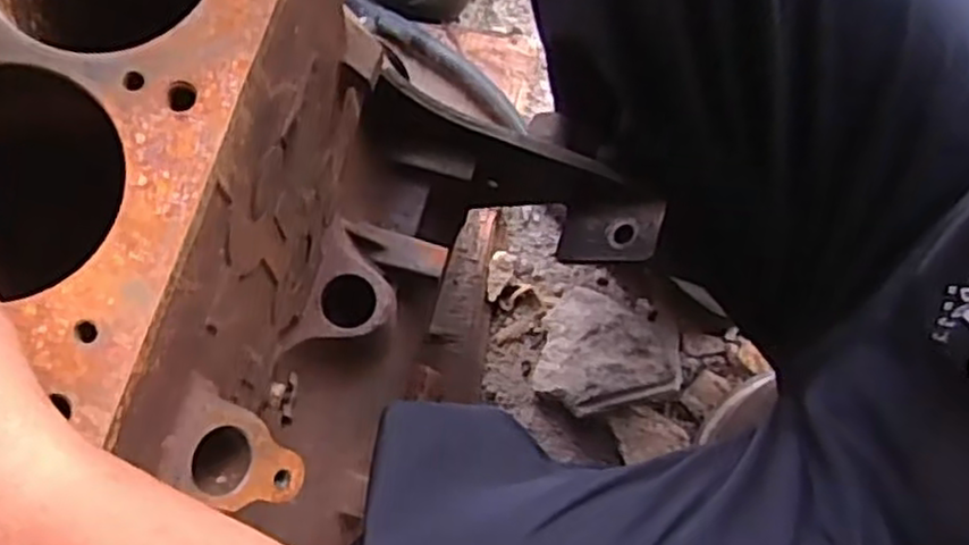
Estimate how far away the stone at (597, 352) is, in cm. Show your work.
Edge pixels: (531, 377), (683, 377)
Real size ≈ 14.2 cm
Size in pixels = 683 - 531 = 152 px
Focal length ≈ 810 px
Distance = focal length * real size / size in pixels = 810 * 14.2 / 152 = 75.7 cm
